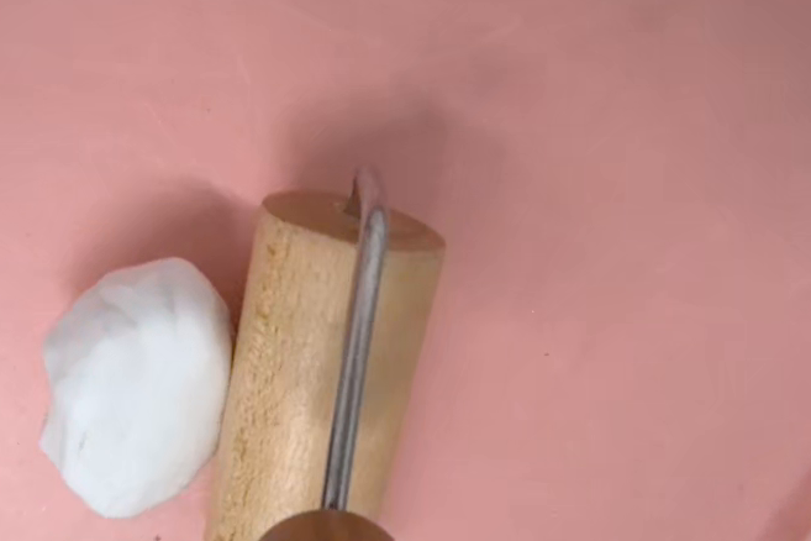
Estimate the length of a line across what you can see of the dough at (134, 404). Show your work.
Physical span ~ 5.4 cm
Opposite edges: (132, 516), (138, 265)
Span in pixels = sqrt((138 - 132)**2 + (516 - 265)**2) = 251 px
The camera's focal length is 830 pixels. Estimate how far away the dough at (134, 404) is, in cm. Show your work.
Distance from the camera = focal length * physical span / span in pixels = 830 * 5.4 / 251 = 17.9 cm
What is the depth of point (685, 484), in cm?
23.7
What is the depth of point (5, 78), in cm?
17.5
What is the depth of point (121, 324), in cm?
17.3
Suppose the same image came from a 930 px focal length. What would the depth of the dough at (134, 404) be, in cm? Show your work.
Distance from the camera = focal length * physical span / span in pixels = 930 * 5.4 / 251 = 20.0 cm
